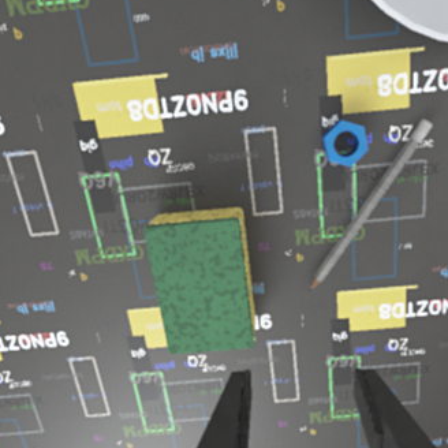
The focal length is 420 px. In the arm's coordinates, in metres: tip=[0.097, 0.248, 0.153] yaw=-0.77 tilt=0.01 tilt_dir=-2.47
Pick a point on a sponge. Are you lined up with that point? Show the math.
Sponge: at (202, 280)
Going straight down, the gripper lands at: (287, 248)
Offset right in the image ≈ -0.058 m
Offset up in the image ≈ -0.010 m
Image right, in the arm's axes = (cos(yaw), sin(yaw)) = (cos(-0.77), sin(-0.77)) = (0.718, -0.696)
Image up, in the arm's axes = (-sin(yaw), cos(yaw)) = (0.696, 0.718)
Move = offset right × image right + offset up × image up = -0.058 × (0.718, -0.696) + (-0.010) × (0.696, 0.718) = (-0.049, 0.033) m
Target = tip + move = (0.097, 0.248) + (-0.049, 0.033) = (0.048, 0.281) m
Distance to move = √((-0.049)² + 0.033²) = 0.059 m
Lined up (within 0.02 m)? 0.059 ≥ 0.02, so no
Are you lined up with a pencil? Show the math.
Pencil: at (372, 201)
Going straight down, the gripper lands at: (287, 248)
Offset right in the image ≈ 0.058 m
Offset up in the image ≈ 0.035 m
Image right, in the arm's axes = (cos(yaw), sin(yaw)) = (cos(-0.77), sin(-0.77)) = (0.718, -0.696)
Image up, in the arm's axes = (-sin(yaw), cos(yaw)) = (0.696, 0.718)
Move = offset right × image right + offset up × image up = 0.058 × (0.718, -0.696) + 0.035 × (0.696, 0.718) = (0.066, -0.015) m
Target = tip + move = (0.097, 0.248) + (0.066, -0.015) = (0.163, 0.233) m
Distance to move = √(0.066² + (-0.015)²) = 0.068 m
Lined up (within 0.02 m)? 0.068 ≥ 0.02, so no
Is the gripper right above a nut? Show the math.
Nut: at (354, 152)
Going straight down, the gripper lands at: (287, 248)
Offset right in the image ≈ 0.043 m
Offset up in the image ≈ 0.069 m
Image right, in the arm's axes = (cos(yaw), sin(yaw)) = (cos(-0.77), sin(-0.77)) = (0.718, -0.696)
Image up, in the arm's axes = (-sin(yaw), cos(yaw)) = (0.696, 0.718)
Move = offset right × image right + offset up × image up = 0.043 × (0.718, -0.696) + 0.069 × (0.696, 0.718) = (0.079, 0.020) m
Target = tip + move = (0.097, 0.248) + (0.079, 0.020) = (0.176, 0.268) m
Distance to move = √(0.079² + 0.020²) = 0.081 m
Lined up (within 0.02 m)? 0.081 ≥ 0.02, so no
